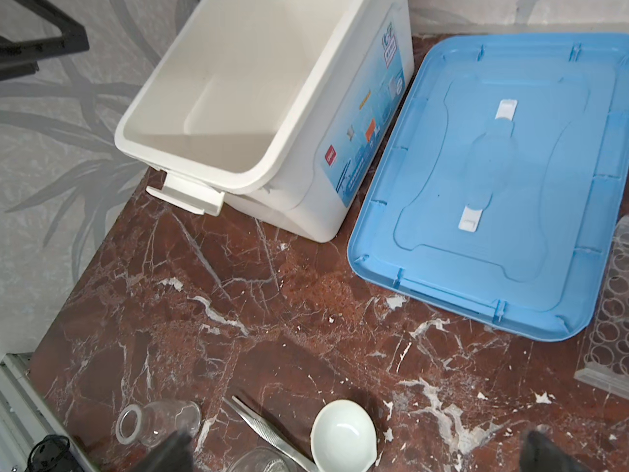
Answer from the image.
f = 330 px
Question: Would the blue lid located at (485, 226) remain out ahead of the end effector after it moves 0.6 meters forward? Answer in JSON.
Answer: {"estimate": false}

Question: Do we move right or left to line up with the blue lid located at (485, 226)? Answer in JSON.
Answer: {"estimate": "right"}

